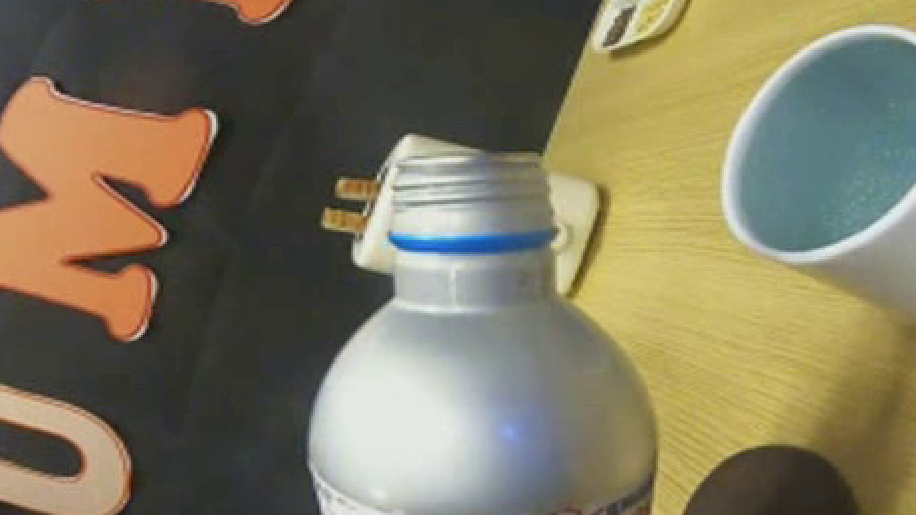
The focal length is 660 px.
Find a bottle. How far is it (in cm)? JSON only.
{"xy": [485, 437], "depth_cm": 9.2}
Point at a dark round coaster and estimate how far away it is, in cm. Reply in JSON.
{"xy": [771, 507], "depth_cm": 22.8}
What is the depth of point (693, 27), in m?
0.37
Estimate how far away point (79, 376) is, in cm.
76.7
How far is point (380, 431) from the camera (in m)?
0.10
